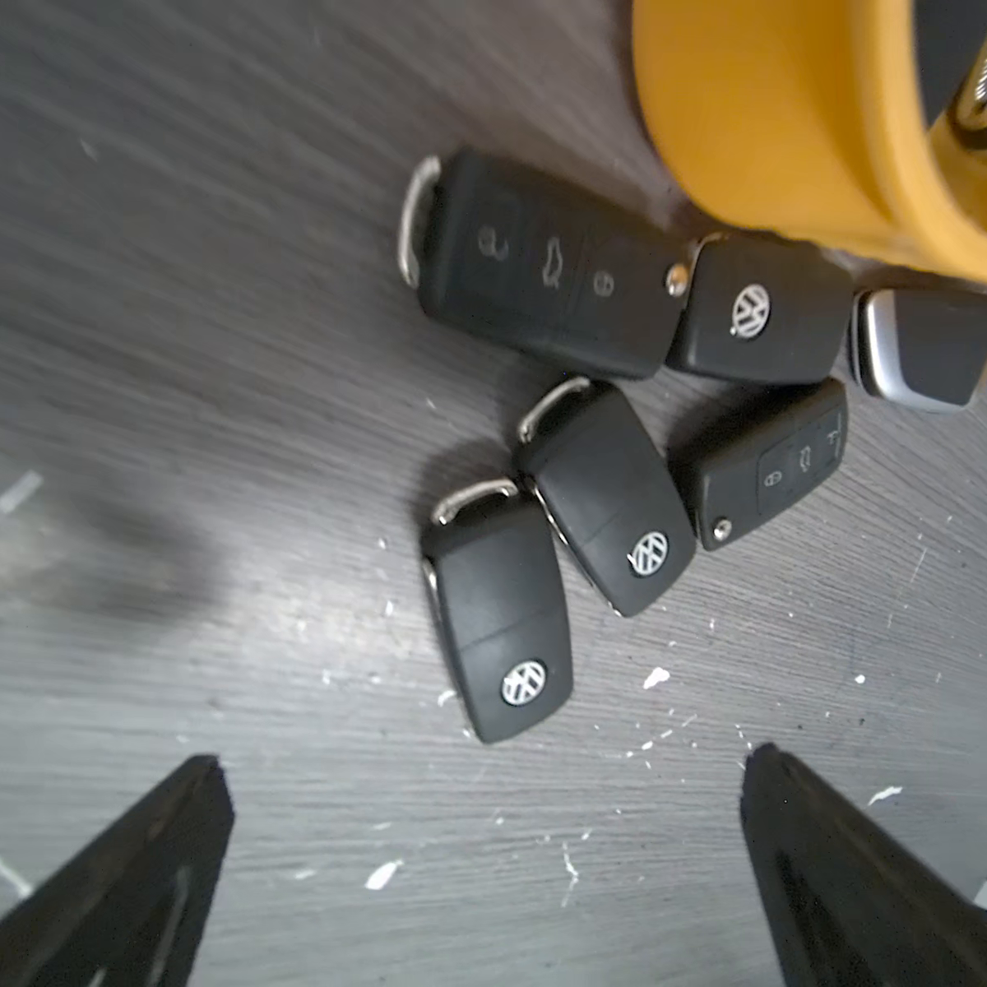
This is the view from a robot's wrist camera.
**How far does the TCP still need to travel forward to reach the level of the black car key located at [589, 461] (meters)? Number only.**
0.061

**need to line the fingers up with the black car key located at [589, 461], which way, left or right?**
right

